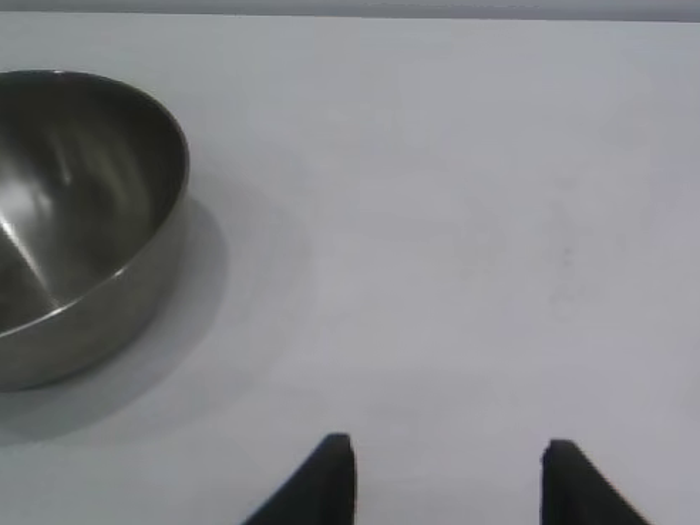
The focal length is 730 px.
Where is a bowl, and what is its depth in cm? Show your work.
Location: (80, 244)
Opposite edges: (93, 74), (93, 367)
Size in the image = 367 − 74 = 293 px
True size ≈ 10.5 cm
Depth = focal length × true size ÷ size in the image = 730 × 10.5 ÷ 293 = 26.2 cm
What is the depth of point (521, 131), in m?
0.35
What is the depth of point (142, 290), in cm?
23.6
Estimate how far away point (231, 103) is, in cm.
36.4
